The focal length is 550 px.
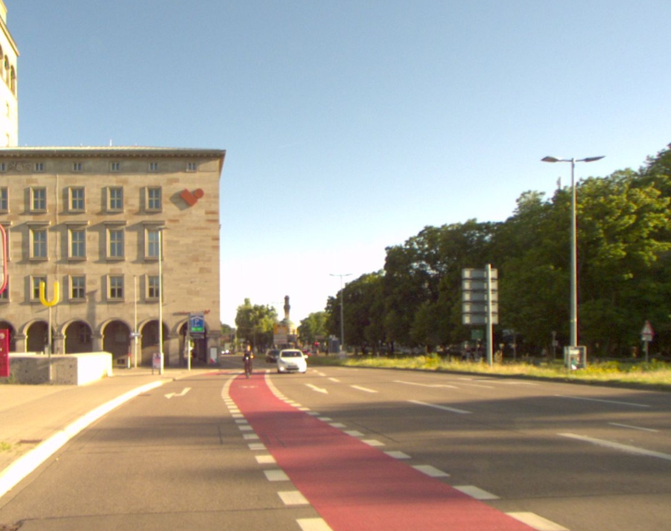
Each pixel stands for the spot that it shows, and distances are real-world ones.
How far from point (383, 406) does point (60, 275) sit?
4243 cm

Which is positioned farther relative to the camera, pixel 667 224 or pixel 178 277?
pixel 667 224

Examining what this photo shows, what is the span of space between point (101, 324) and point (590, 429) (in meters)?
45.0

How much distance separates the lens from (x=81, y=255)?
47852 mm

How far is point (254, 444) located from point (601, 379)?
47.9 feet

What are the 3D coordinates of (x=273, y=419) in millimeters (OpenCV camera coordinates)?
(-1366, 3230, 11380)

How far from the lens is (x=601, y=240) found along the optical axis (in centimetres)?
6144

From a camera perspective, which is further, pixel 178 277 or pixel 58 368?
pixel 178 277

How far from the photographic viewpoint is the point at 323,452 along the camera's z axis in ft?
26.1

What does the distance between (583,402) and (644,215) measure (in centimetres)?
5358

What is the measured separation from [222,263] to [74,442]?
4285 cm

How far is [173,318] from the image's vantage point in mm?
49188

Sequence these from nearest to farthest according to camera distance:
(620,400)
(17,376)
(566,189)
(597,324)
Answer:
1. (620,400)
2. (17,376)
3. (597,324)
4. (566,189)

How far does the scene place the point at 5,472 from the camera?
5877 millimetres

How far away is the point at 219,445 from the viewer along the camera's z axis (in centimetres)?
832

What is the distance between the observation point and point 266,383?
69.9ft

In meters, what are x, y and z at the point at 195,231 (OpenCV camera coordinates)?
(-13.21, -3.33, 50.42)

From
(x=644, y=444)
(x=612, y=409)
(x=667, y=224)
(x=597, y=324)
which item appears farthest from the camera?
(x=667, y=224)

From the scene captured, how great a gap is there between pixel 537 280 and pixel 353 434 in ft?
186

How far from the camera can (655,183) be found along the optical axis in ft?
210

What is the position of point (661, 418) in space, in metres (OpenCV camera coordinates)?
(5.81, 2.95, 11.79)

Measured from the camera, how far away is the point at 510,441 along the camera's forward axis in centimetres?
919
